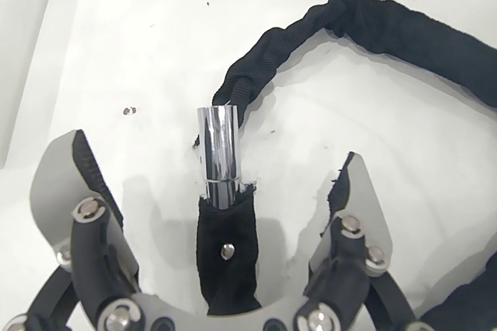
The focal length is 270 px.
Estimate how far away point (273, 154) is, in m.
0.148
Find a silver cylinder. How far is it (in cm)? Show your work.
Position in the image: (220, 155)
Edges: (216, 105), (223, 208)
Span in pixels = sqrt((223 - 216)^2 + (208 - 105)^2) = 103 px
Actual span ≈ 4.5 cm
Depth = focal length * actual span / span in pixels = 270 * 4.5 / 103 = 11.8 cm
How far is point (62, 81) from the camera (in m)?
0.196
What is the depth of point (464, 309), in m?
0.095
